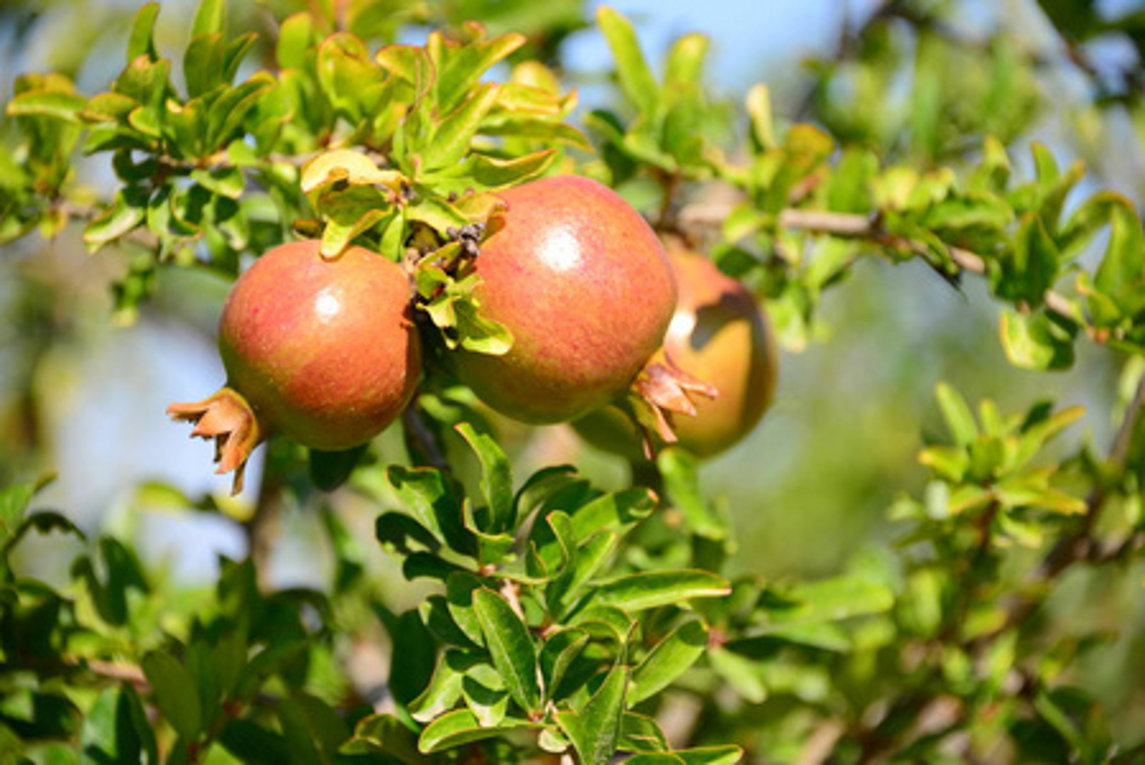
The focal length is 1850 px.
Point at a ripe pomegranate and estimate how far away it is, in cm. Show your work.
Pixel: (309, 355)
Edge pixels: (215, 442), (401, 271)
Span in the image = sqrt((401 - 215)^2 + (442 - 271)^2) = 253 px
True span: about 7.7 cm
Depth = focal length * true span / span in the image = 1850 * 7.7 / 253 = 56.3 cm
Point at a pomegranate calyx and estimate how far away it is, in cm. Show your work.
Pixel: (223, 429)
Edge pixels: (202, 401), (246, 467)
Span in the image = sqrt((246 - 202)^2 + (467 - 401)^2) = 79 px
True span: about 2.4 cm
Depth = focal length * true span / span in the image = 1850 * 2.4 / 79 = 56.2 cm
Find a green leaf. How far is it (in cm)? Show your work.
Pixel: (659, 590)
Edge pixels: (595, 592), (728, 585)
Span in the image = sqrt((728 - 595)^2 + (592 - 585)^2) = 133 px
True span: about 4.3 cm
Depth = focal length * true span / span in the image = 1850 * 4.3 / 133 = 59.8 cm
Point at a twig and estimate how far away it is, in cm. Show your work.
Pixel: (865, 230)
Edge pixels: (687, 210), (1074, 312)
Span in the image = sqrt((1074 - 687)^2 + (312 - 210)^2) = 400 px
True span: about 15.8 cm
Depth = focal length * true span / span in the image = 1850 * 15.8 / 400 = 73.1 cm
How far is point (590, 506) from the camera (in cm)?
60.6
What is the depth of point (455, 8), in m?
0.862
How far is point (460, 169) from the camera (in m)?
0.595
